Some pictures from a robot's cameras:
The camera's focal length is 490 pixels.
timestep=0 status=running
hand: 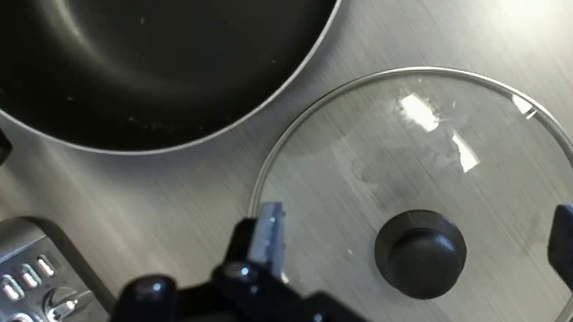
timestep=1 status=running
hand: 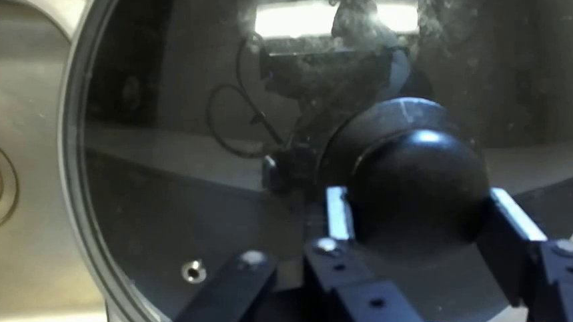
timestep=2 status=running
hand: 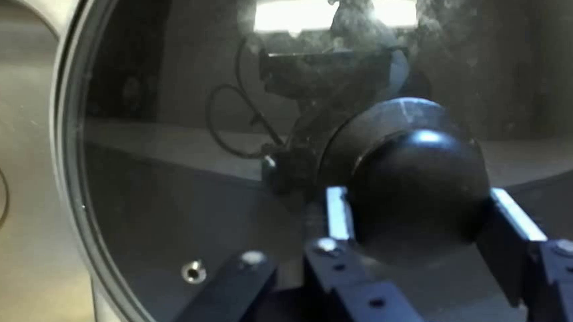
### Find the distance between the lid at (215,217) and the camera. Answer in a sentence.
It's roughly 8.3 inches from the lens.

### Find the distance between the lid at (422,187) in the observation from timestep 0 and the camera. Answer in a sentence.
The depth is 13.9 inches.

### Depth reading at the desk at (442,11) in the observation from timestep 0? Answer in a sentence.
It's about 13.2 inches away.

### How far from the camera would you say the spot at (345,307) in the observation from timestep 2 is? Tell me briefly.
3.8 inches or so.

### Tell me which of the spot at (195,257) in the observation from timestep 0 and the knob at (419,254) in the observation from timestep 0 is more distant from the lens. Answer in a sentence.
The farther one is the spot at (195,257) in the observation from timestep 0.

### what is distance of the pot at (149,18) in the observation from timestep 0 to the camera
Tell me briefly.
Looks like 14.7 inches.

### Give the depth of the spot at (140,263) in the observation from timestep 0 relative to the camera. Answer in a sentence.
I'd say 16.3 inches.

